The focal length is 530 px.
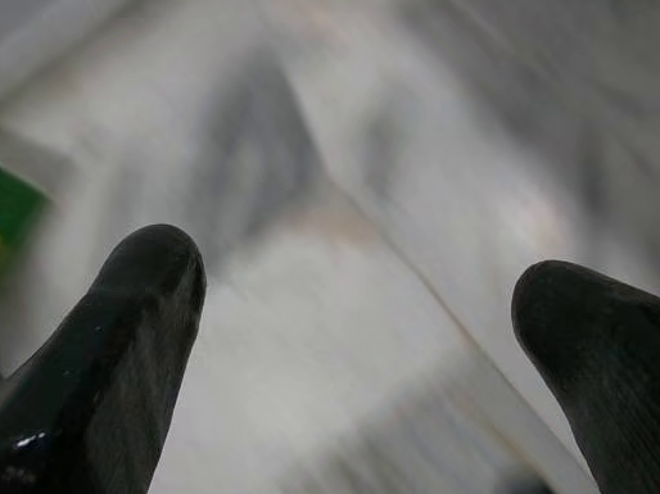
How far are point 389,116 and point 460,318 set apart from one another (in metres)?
0.322

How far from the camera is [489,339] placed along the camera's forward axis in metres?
0.653

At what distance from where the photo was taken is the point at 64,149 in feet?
3.007

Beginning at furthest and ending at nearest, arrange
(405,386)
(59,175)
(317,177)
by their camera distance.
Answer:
(59,175), (317,177), (405,386)

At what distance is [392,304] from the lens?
2.278 feet

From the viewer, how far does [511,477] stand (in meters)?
0.611

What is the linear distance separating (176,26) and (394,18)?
1.270 ft

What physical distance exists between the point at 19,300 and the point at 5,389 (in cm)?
94.6

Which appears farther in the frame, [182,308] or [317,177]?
[317,177]

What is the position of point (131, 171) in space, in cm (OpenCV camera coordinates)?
(-33.0, -12.6, 86.8)

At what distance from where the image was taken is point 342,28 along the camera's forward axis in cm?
84.4

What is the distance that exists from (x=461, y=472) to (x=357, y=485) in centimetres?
12.9

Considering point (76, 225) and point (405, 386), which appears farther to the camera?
point (76, 225)

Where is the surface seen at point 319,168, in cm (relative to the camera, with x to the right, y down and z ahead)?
(-1.6, -11.7, 78.1)

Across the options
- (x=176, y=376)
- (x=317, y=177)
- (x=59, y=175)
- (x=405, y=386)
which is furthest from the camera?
(x=59, y=175)

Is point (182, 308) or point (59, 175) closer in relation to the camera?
point (182, 308)

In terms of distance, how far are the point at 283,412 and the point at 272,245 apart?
23.3 centimetres

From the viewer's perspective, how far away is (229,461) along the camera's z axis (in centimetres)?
69.8

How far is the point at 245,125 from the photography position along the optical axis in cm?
83.6

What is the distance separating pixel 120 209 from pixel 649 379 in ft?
2.898

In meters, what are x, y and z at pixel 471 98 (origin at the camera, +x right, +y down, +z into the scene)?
(0.213, -0.224, 0.779)

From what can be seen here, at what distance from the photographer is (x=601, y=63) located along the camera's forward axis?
80.8 cm

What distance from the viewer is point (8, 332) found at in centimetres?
86.4
